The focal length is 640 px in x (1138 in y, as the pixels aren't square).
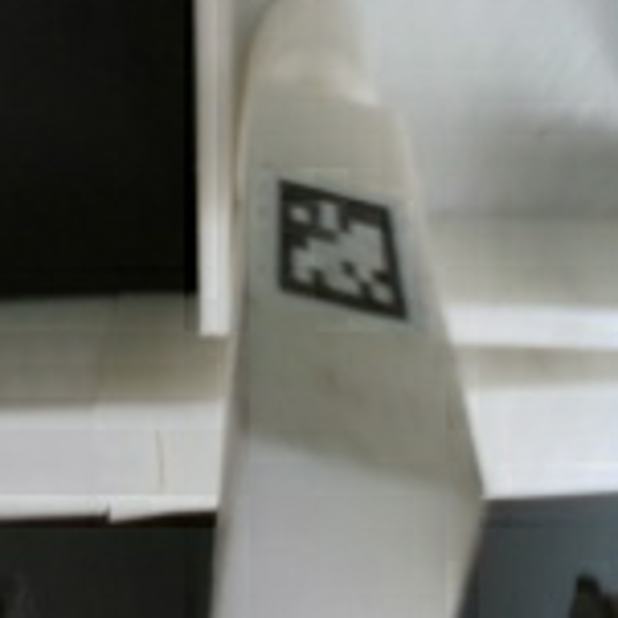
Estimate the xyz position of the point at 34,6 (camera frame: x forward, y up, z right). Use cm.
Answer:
(16.3, 4.4, -7.1)

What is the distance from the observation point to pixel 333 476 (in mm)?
81

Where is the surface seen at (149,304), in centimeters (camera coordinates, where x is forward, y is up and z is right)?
(19.0, 0.1, -4.8)

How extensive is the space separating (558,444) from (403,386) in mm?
103

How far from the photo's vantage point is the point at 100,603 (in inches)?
9.04

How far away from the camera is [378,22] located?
0.553ft

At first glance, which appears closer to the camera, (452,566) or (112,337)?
(452,566)

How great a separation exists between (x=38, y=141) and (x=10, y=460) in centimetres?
5.0

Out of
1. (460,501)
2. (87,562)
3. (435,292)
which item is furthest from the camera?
(87,562)

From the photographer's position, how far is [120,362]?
177 millimetres

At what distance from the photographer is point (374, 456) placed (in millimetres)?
82

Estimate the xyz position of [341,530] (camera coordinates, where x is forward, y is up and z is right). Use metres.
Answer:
(0.083, -0.016, 0.004)

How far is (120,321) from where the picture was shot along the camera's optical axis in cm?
18.6

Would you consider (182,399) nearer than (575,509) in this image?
Yes

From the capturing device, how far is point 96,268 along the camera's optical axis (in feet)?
0.616

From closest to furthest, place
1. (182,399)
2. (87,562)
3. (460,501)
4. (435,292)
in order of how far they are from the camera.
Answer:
(460,501), (435,292), (182,399), (87,562)

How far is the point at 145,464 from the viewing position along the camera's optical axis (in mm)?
174

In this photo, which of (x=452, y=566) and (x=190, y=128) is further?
(x=190, y=128)

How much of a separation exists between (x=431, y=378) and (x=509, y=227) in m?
0.104

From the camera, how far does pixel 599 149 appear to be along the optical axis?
7.17 inches

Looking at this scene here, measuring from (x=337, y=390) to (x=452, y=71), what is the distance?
0.101 metres

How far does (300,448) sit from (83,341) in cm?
11.9

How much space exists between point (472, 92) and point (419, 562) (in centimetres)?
10.8
